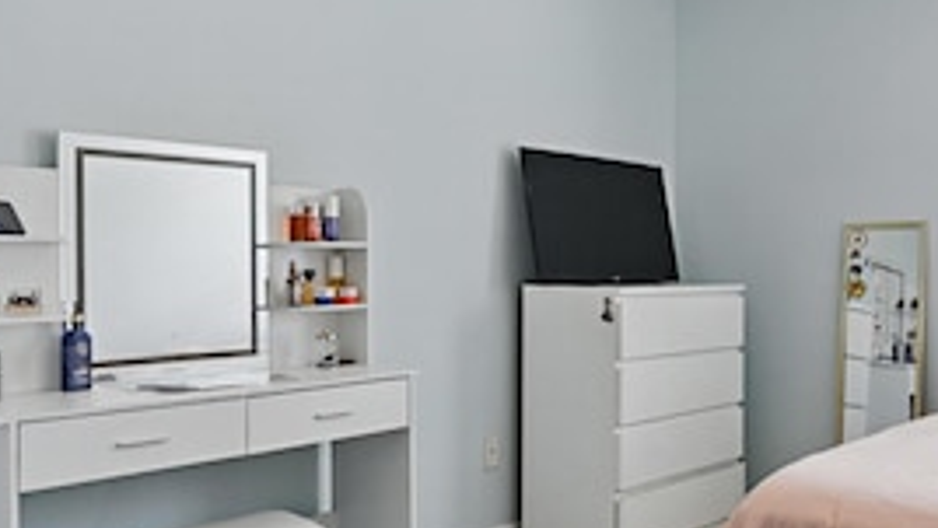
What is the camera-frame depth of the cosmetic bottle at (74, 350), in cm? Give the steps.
Opposite edges: (77, 307), (76, 392)
Physical span parallel to the image plane ≈ 21.6 cm
Span in the image = √((77 − 76)² + (392 − 307)²) = 85 px
Focal length ≈ 950 px
Distance = focal length × physical span / span in the image = 950 × 21.6 / 85 = 241.4 cm
